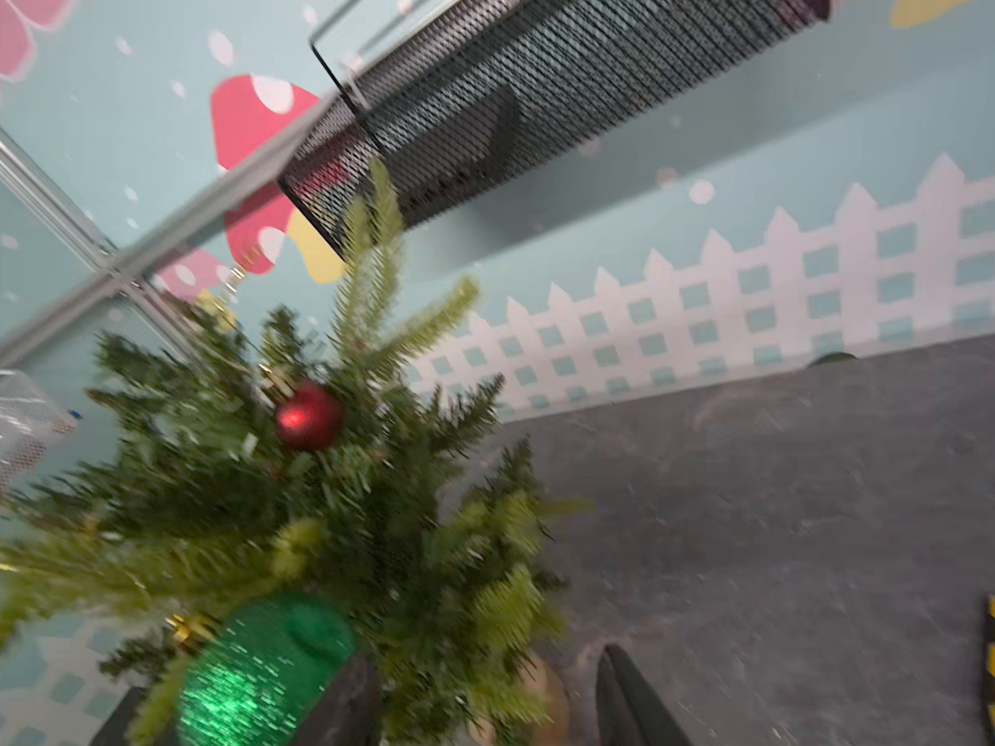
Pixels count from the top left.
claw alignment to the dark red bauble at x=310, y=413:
0.074 metres left, then 0.003 metres up
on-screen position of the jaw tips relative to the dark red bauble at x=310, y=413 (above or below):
below
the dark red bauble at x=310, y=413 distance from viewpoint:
0.191 metres
